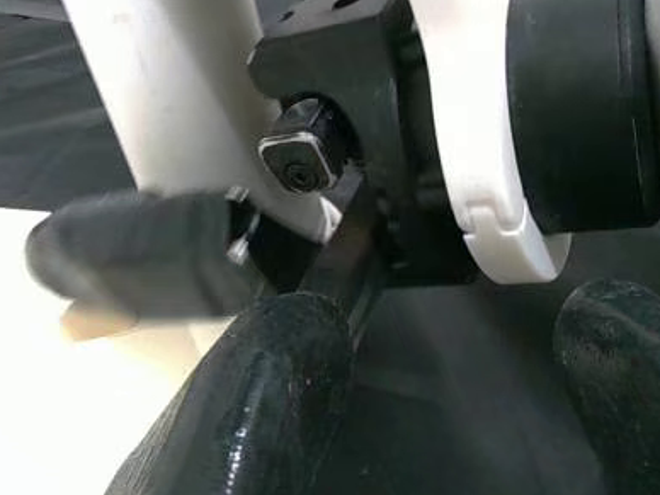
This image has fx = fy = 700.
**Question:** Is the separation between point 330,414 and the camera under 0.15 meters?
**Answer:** yes

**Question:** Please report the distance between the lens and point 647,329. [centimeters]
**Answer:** Around 7.8 centimeters.

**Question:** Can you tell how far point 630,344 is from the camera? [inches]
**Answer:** Depth: 3.1 inches.

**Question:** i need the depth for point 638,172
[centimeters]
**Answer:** 9.1 centimeters or so.

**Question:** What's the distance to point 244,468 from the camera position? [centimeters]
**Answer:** 6.1 centimeters or so.

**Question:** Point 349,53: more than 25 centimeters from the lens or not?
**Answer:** no

